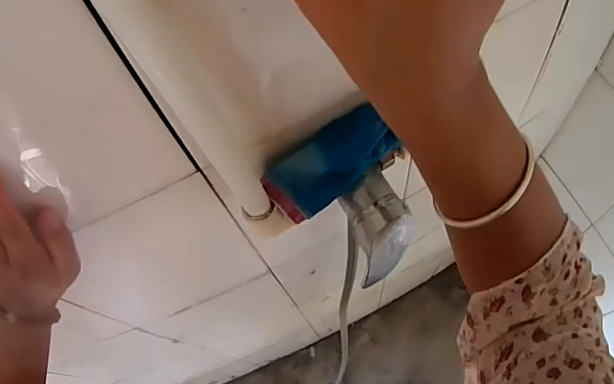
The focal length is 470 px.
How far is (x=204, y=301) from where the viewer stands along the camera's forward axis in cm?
61.7

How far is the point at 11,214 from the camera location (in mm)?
253

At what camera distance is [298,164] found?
35.6cm

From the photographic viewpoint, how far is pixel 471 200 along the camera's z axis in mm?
232

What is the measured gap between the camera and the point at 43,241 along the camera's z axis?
289 mm
